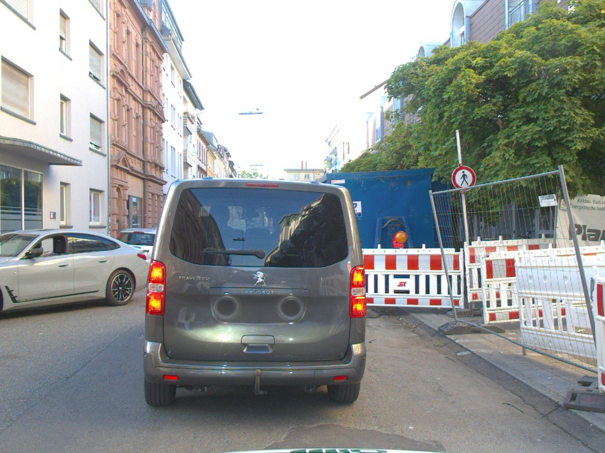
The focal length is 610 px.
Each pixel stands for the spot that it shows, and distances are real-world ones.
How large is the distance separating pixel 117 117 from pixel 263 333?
24.2 m

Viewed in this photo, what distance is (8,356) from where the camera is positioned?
7214 millimetres

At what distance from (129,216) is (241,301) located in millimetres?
27201

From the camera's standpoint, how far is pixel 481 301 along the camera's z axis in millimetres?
9580

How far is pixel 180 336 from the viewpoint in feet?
15.4

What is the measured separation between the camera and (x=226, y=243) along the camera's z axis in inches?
187

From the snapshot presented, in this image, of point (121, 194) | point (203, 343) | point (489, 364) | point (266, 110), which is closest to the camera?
point (203, 343)

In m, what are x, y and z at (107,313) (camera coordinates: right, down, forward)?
(-3.41, 1.45, 10.75)

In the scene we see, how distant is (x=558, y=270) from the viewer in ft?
21.5

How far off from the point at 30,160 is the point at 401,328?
12.8m

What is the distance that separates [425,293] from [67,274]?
6.87 m

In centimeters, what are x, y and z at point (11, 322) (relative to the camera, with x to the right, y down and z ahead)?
(-466, 147, 982)

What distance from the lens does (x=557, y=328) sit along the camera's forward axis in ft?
21.8

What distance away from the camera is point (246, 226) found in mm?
4832

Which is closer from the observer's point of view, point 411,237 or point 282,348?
point 282,348

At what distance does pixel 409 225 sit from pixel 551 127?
11.9 ft

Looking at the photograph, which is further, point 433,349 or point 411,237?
point 411,237

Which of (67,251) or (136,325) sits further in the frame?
(67,251)

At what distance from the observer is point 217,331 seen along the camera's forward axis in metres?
4.72

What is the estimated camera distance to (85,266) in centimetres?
1114

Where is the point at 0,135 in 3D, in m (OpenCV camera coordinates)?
(-7.75, -2.23, 15.72)

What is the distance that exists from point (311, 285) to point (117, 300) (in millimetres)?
8038

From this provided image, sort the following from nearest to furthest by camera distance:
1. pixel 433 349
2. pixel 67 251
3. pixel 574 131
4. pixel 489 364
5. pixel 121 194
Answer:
pixel 489 364, pixel 433 349, pixel 574 131, pixel 67 251, pixel 121 194
